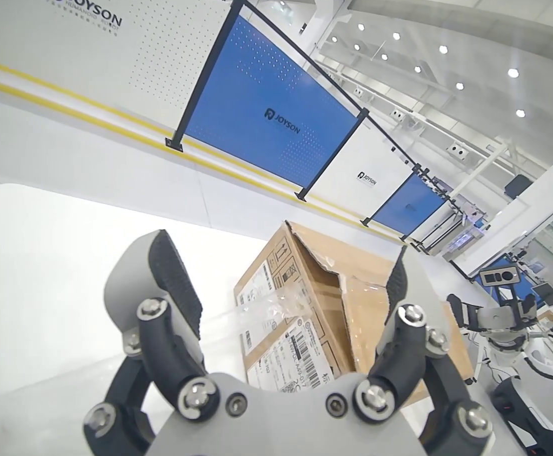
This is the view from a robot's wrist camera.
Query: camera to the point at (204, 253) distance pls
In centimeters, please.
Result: 44.8
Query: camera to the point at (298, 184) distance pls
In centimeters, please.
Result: 275.3
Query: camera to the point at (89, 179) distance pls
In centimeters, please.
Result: 123.4
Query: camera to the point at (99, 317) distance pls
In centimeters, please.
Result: 27.2
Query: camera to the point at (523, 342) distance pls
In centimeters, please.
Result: 37.3
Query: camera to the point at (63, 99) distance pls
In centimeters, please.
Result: 150.9
